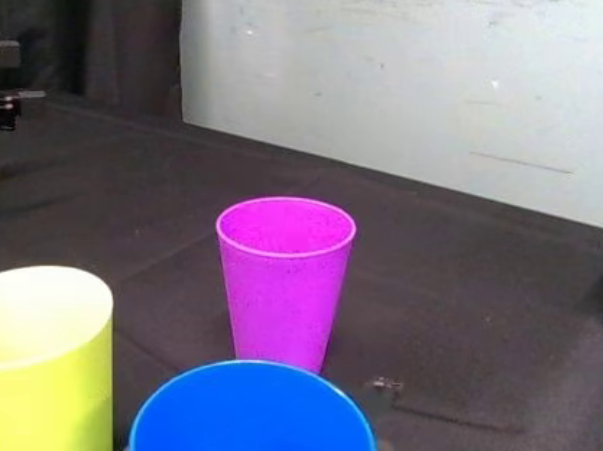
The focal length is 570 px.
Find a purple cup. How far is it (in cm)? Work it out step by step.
Position in the image: (284, 265)
Endpoints: (223, 270), (340, 290)
Size in the image = √((340 - 223)² + (290 - 270)²) = 119 px
Physical size ≈ 5.4 cm
Distance from the camera = focal length · physical size / size in the image = 570 · 5.4 / 119 = 25.9 cm
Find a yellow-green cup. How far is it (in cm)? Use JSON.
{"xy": [20, 341], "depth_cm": 23.0}
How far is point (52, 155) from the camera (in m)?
0.607
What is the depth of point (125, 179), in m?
0.541
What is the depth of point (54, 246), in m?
0.426
